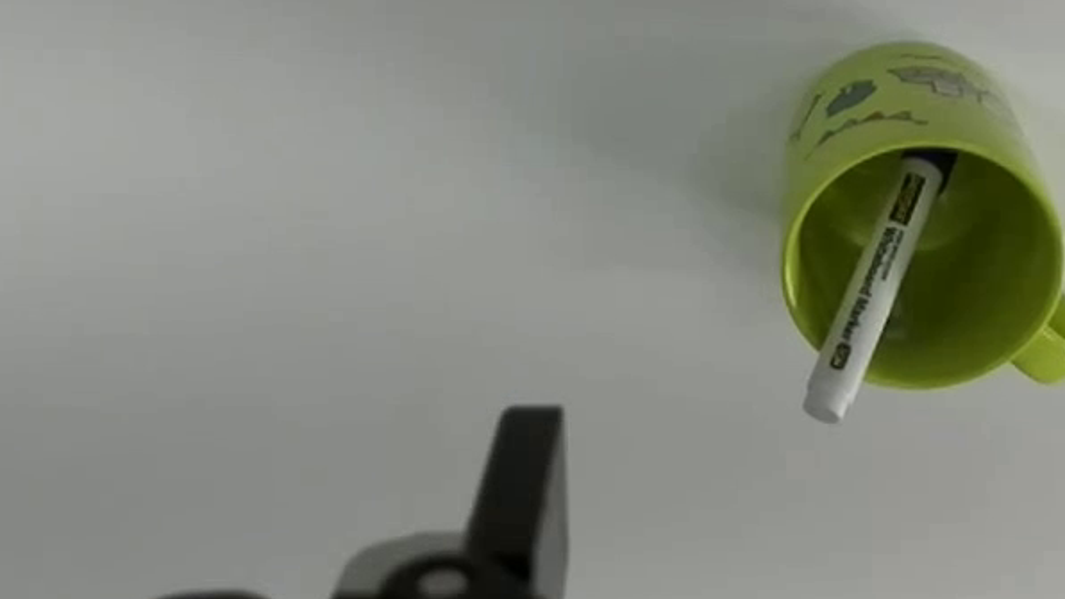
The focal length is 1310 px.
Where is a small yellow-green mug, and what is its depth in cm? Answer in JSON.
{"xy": [906, 99], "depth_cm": 40.2}
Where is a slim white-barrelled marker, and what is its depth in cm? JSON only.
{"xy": [851, 344], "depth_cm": 39.7}
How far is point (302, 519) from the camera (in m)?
0.579
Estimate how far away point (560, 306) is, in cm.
51.7
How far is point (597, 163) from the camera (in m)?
0.487
